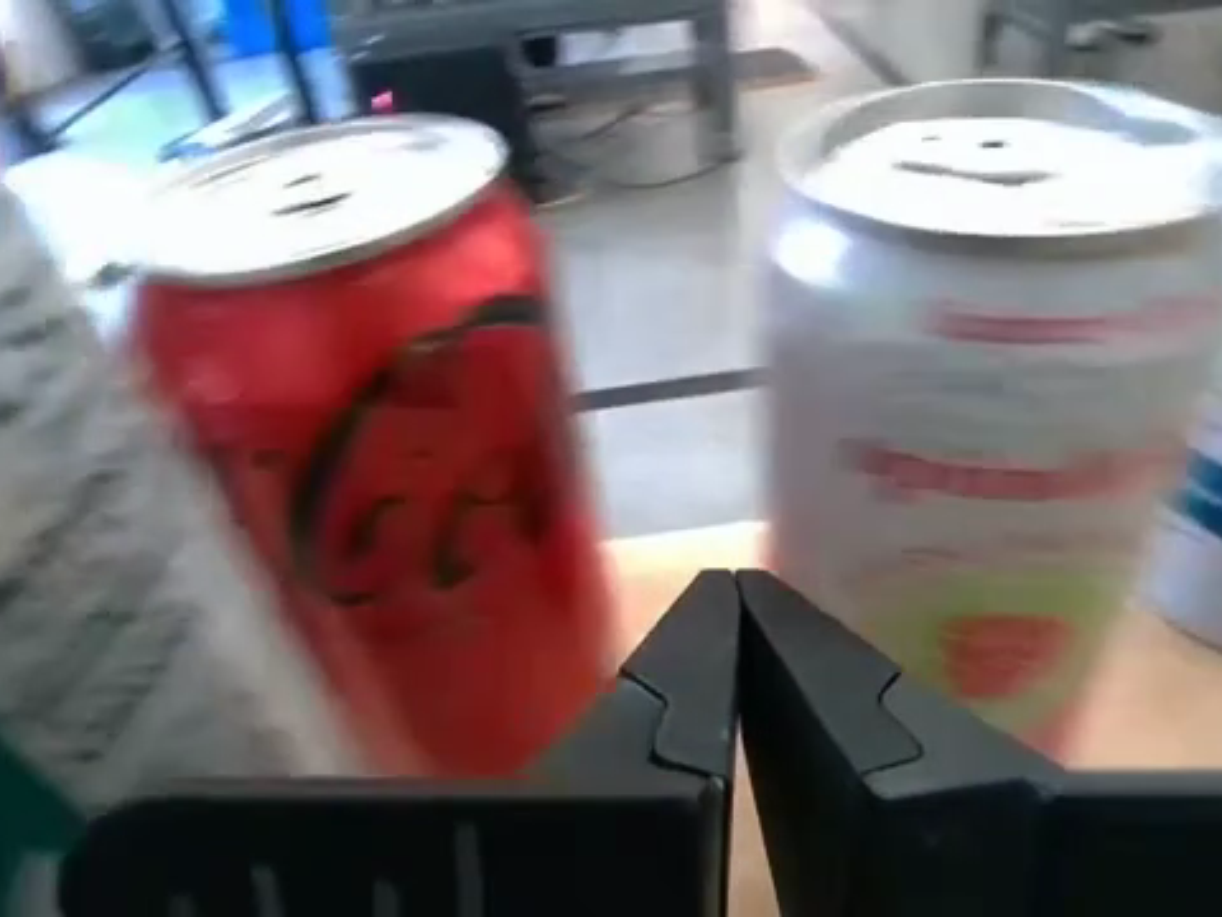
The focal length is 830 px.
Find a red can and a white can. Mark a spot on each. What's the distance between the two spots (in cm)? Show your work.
Red can: pixel (365, 436), depth ≈ 11.1 cm
White can: pixel (991, 406), depth ≈ 9.5 cm
Offset in the image plane ≈ 7.8 cm
Depth offset = 11.1 - 9.5 = 1.6 cm
Straight-line distance = √(offset in the image plane² + depth offset²) = √(7.8² + 1.6²) = 8.0 cm
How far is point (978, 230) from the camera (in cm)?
8.8
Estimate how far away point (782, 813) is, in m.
0.08
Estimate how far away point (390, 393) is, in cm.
11.0
